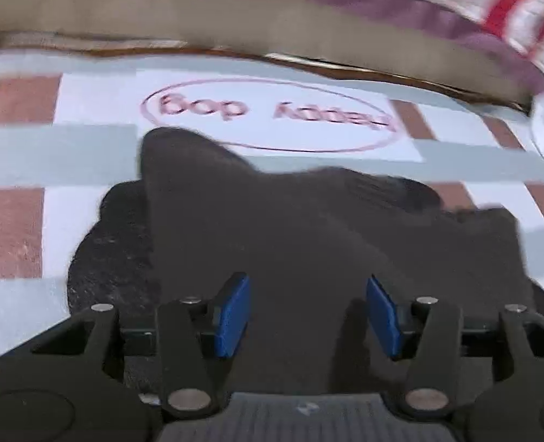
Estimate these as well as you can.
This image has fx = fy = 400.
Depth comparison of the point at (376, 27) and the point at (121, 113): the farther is the point at (376, 27).
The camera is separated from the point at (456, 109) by 0.514m.
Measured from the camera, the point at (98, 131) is 0.300m away.
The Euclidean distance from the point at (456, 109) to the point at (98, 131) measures 0.460m.
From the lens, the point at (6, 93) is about 0.286m away.
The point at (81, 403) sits 0.060m from the camera.
